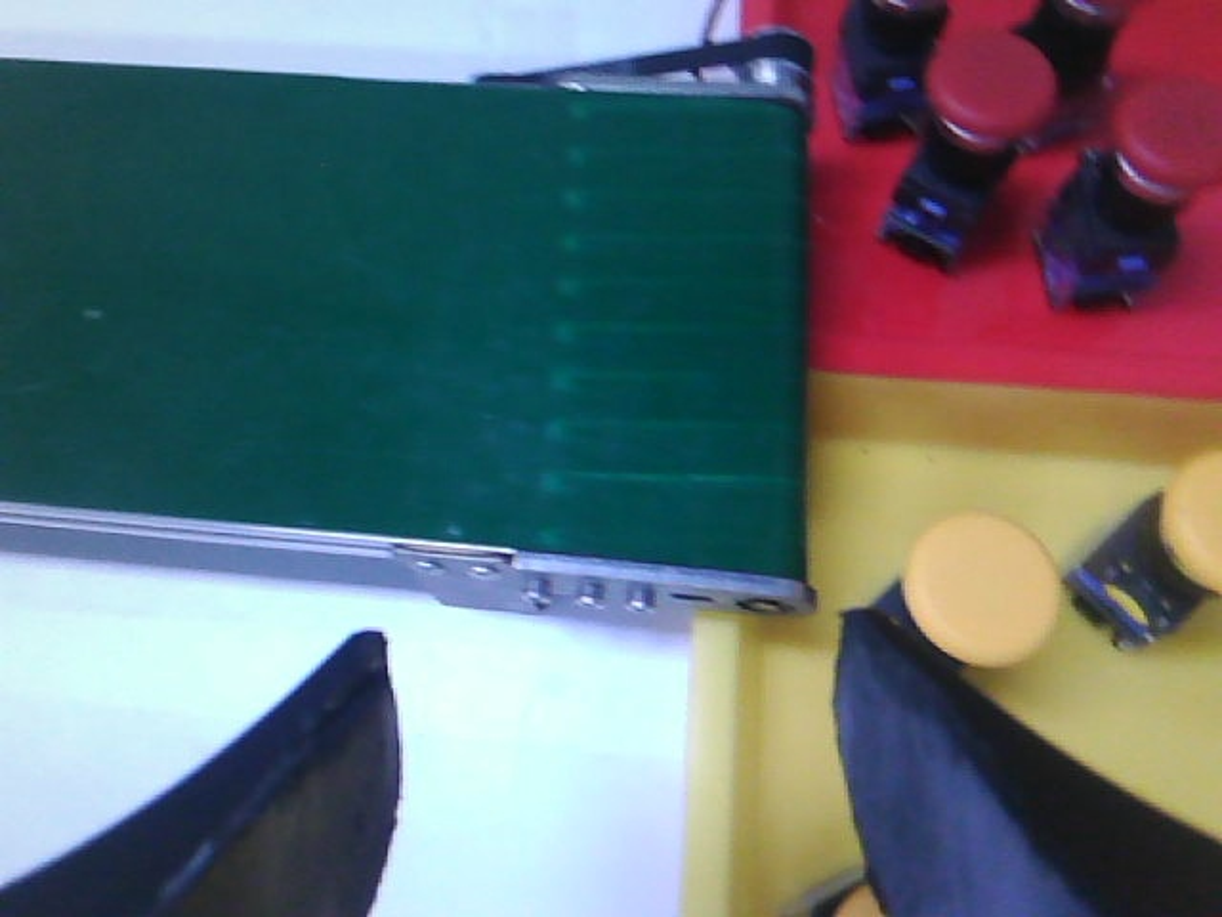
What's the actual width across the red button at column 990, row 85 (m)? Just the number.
0.038
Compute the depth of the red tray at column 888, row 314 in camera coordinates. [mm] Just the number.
341
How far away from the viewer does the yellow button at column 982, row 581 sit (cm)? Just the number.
23.2
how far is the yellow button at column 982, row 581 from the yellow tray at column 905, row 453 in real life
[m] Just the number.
0.098
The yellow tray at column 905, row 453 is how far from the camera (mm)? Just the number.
325
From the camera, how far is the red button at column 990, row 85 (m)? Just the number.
0.283
